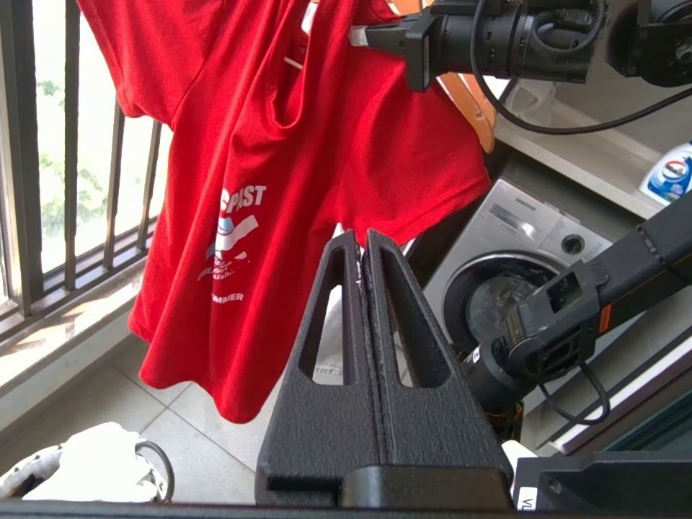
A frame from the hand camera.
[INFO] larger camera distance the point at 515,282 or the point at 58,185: The point at 515,282
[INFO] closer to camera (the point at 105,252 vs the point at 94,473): The point at 94,473
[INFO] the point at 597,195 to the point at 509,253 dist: 0.30 meters
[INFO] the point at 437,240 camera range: 1.66 meters
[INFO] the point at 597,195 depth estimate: 1.46 meters
